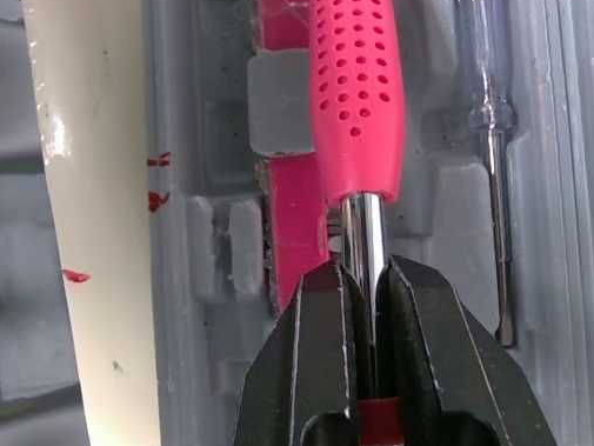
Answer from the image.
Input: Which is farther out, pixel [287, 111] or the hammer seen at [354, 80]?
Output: pixel [287, 111]
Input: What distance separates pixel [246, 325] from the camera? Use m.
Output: about 0.130 m
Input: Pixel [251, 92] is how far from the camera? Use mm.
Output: about 130 mm
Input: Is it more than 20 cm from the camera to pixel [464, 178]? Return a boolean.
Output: false
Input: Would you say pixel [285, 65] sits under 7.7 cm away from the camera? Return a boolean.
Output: false
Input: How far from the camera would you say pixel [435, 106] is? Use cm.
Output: about 12.5 cm
